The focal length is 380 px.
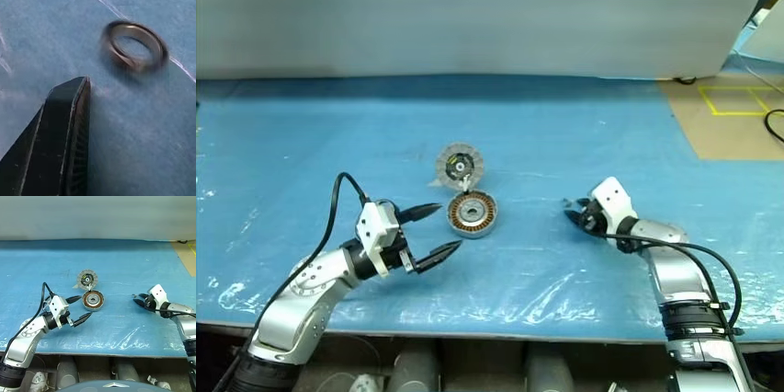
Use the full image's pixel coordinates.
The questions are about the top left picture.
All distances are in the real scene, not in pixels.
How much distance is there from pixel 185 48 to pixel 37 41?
0.05m

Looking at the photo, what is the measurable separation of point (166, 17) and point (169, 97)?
0.096ft

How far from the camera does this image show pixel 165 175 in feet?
0.32

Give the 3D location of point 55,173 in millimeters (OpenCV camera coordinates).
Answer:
(-7, 13, 66)

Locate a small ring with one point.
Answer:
(135, 45)

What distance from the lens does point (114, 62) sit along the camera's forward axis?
112mm

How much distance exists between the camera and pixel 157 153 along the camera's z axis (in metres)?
0.10

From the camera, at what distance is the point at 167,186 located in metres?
0.10

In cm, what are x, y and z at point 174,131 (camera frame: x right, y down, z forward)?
(2.1, 0.9, 10.3)

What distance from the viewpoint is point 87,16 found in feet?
0.39

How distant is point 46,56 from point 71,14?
0.69 inches

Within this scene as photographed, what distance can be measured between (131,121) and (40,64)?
31 millimetres

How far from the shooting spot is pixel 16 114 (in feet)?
0.34

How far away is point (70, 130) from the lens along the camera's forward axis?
0.240ft

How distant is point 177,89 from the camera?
0.359ft
